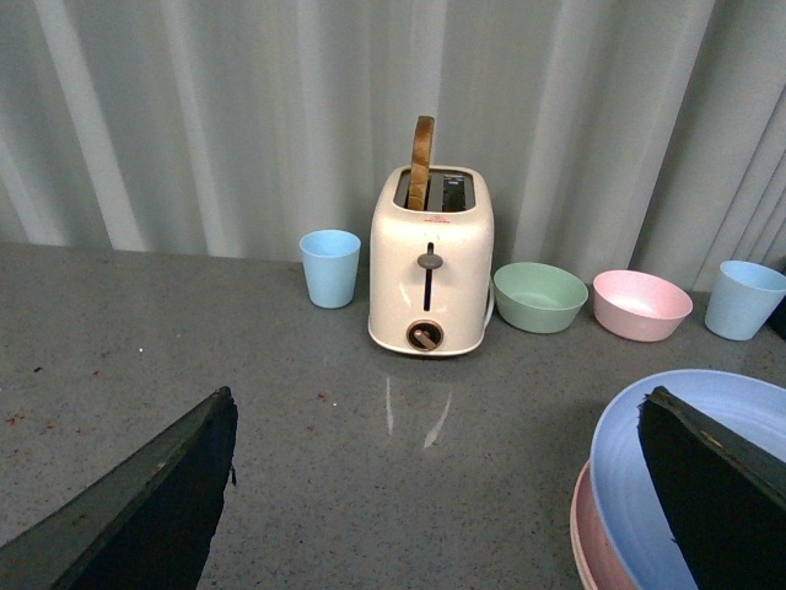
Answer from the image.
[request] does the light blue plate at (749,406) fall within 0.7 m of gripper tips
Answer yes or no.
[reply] yes
